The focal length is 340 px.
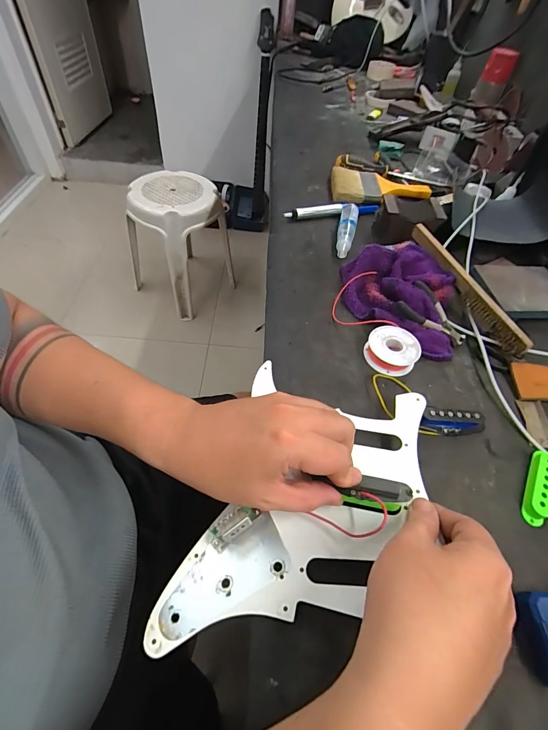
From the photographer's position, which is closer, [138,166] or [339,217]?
[339,217]

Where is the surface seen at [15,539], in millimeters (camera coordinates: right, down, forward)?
(-191, 129, 253)

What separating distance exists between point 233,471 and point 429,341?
1.015 feet

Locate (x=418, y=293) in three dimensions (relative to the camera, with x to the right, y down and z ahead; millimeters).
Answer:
(191, -95, 454)

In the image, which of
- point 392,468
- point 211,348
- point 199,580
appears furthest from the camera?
point 211,348

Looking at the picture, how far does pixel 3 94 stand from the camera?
167.2 centimetres

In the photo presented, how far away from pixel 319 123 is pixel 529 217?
62.1cm

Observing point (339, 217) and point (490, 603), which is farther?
point (339, 217)

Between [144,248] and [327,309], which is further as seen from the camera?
[144,248]

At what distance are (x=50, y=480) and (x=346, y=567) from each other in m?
0.266

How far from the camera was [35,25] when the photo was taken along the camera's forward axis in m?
1.631

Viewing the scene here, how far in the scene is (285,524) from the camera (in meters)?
0.292

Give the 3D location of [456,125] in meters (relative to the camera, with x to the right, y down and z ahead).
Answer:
(0.476, -0.628, 0.895)

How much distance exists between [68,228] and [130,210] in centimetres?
68.9

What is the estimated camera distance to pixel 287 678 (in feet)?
0.789

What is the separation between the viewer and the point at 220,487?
25.5cm

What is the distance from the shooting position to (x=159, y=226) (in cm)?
118.4

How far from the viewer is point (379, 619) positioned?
19.0 cm

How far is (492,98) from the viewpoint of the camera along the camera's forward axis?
955 mm

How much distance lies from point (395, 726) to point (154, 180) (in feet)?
4.802

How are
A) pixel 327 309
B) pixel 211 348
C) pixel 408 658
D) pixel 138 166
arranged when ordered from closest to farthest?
1. pixel 408 658
2. pixel 327 309
3. pixel 211 348
4. pixel 138 166

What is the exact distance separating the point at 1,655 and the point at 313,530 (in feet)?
0.745

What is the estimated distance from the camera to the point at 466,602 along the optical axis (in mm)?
191
